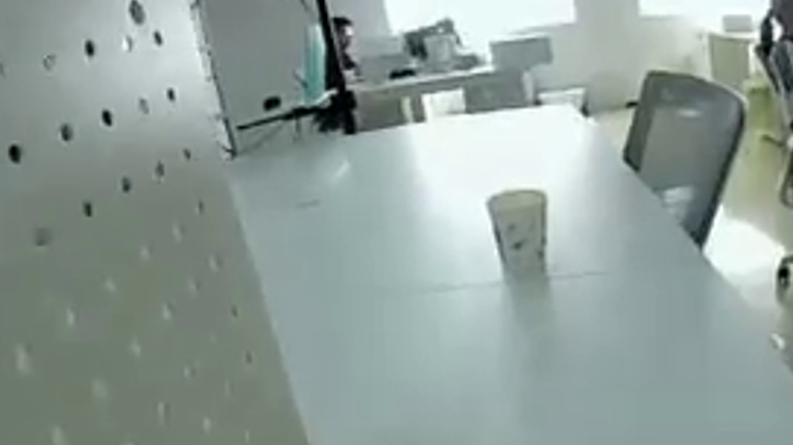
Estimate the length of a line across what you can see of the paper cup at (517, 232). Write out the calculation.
Actual size ≈ 9.3 cm
Edges: (517, 191), (517, 273)
Size in the image = 273 - 191 = 82 px
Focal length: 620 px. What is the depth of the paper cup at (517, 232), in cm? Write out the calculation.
Depth = focal length * actual size / size in the image = 620 * 9.3 / 82 = 70.3 cm
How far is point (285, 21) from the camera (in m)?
4.74
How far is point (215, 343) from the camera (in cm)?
26.3
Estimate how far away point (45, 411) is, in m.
0.15
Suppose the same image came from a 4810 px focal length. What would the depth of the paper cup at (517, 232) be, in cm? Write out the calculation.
Depth = focal length * actual size / size in the image = 4810 * 9.3 / 82 = 545.5 cm
